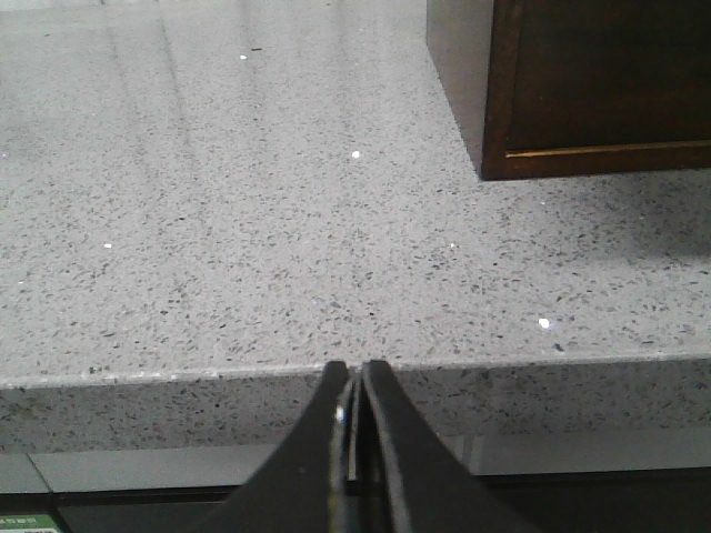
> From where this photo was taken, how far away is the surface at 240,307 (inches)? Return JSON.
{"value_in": 8.6}
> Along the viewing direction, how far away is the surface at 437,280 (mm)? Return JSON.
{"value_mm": 220}
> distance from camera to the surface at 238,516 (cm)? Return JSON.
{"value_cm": 6.2}
